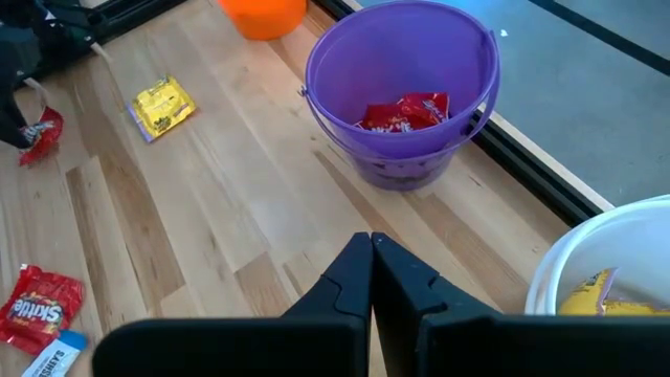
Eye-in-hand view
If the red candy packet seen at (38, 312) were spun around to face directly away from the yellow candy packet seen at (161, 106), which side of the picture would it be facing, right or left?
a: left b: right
a
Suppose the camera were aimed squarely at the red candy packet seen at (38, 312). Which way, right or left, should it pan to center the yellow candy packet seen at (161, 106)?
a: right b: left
a
